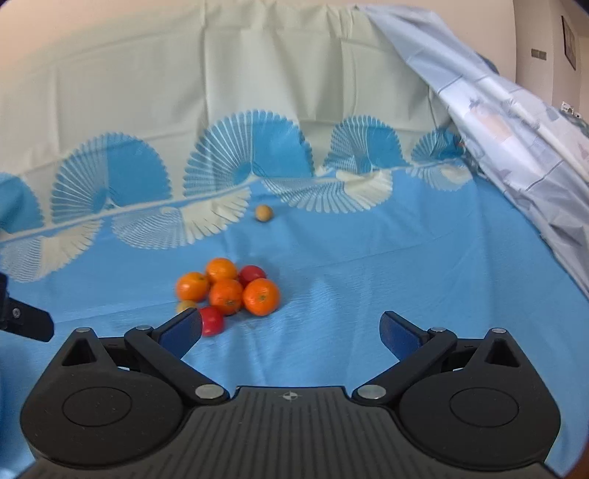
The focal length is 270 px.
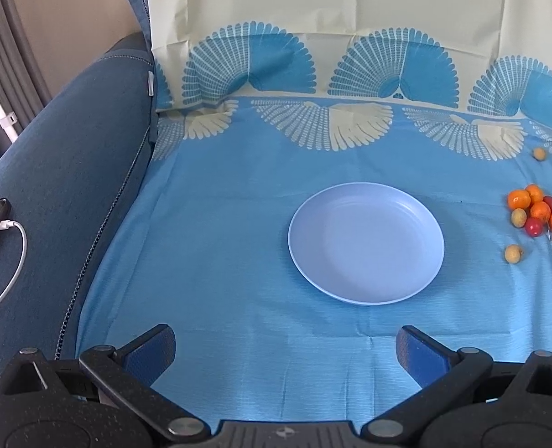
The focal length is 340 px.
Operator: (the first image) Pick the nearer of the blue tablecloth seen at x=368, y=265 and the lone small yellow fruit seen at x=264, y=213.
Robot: The blue tablecloth
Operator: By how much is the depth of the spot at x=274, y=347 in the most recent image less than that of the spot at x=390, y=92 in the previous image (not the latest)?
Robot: 0.25 m
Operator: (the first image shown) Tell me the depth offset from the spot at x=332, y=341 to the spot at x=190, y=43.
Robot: ~0.15 m
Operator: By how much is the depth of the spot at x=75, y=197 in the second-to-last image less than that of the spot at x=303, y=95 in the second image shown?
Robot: 0.21 m
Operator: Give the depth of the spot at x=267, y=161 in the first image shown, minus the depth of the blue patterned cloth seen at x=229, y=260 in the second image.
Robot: 0.10 m
